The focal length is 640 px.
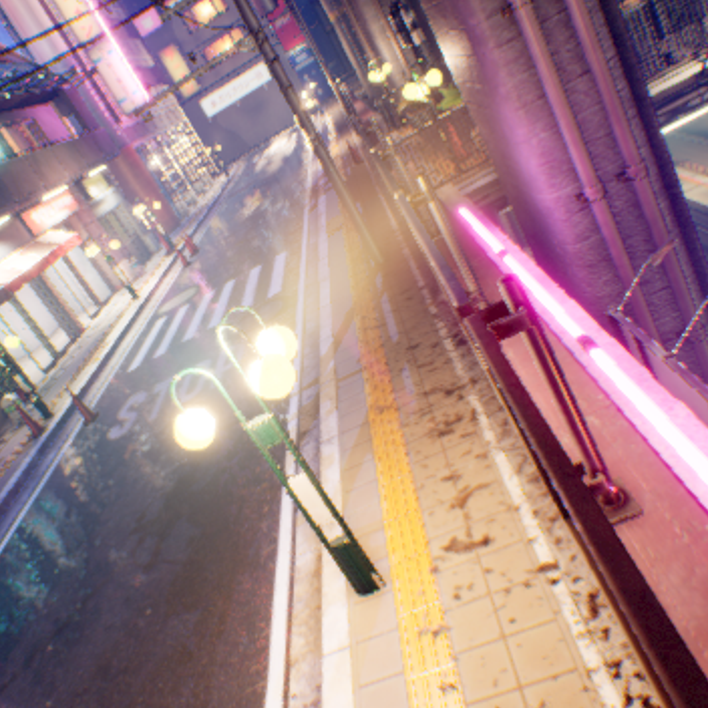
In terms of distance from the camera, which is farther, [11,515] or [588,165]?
[11,515]

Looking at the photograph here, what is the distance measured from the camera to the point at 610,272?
9363mm

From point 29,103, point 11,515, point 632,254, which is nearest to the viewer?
point 632,254

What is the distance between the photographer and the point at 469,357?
281 inches

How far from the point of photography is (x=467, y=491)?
5407mm

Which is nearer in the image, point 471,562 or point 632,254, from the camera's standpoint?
point 471,562

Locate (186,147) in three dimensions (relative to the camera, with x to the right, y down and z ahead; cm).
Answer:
(-1112, -1352, 4062)

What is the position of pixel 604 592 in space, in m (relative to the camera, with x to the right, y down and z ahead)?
(1.00, 0.96, 2.79)

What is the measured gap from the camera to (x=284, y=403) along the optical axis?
894cm

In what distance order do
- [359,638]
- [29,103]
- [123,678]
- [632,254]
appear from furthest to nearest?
[29,103] > [632,254] > [123,678] > [359,638]

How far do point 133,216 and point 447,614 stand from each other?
2533 centimetres

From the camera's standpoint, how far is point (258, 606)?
5719mm

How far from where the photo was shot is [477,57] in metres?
8.35

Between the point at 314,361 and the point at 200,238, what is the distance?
59.2 ft

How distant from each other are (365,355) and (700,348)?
4742mm

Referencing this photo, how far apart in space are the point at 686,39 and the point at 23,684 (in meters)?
14.0

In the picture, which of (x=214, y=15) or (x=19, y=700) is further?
(x=214, y=15)

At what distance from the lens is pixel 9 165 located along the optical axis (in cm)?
1692

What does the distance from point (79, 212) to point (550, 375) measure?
22.9 metres

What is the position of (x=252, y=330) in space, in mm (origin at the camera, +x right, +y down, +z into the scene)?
(-2029, -466, 12331)

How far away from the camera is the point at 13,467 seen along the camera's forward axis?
38.6ft

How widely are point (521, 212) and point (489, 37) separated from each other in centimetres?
334

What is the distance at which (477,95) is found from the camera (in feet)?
31.0
